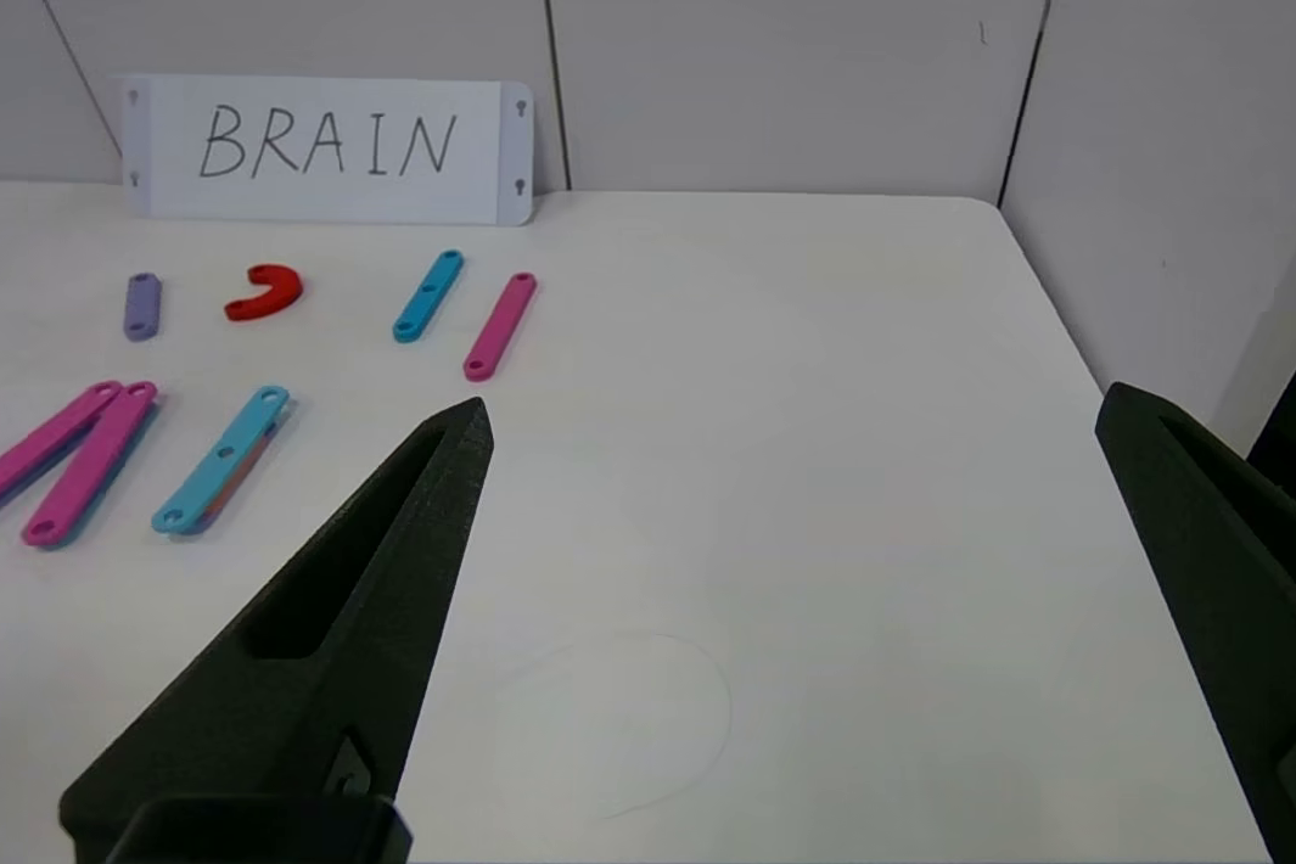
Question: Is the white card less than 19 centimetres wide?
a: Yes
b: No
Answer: a

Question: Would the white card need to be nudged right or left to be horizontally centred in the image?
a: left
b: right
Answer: b

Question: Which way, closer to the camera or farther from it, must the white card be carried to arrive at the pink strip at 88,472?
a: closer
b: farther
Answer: a

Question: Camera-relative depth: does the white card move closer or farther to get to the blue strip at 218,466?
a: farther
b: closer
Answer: b

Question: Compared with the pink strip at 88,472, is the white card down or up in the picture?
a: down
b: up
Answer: b

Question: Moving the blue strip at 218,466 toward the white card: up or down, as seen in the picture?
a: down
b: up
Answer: b

